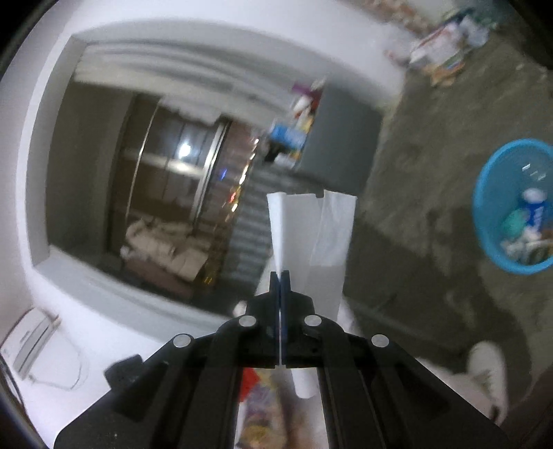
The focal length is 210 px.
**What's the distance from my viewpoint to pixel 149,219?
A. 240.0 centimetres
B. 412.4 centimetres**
A

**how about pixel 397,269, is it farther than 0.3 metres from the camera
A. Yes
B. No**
A

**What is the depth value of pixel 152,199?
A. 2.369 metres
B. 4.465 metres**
A

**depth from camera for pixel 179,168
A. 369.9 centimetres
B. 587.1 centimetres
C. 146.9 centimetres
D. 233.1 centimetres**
D

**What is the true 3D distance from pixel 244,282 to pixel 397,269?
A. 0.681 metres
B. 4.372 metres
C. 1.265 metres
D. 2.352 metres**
D

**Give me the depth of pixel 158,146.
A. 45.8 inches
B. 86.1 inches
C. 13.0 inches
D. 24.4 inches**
B

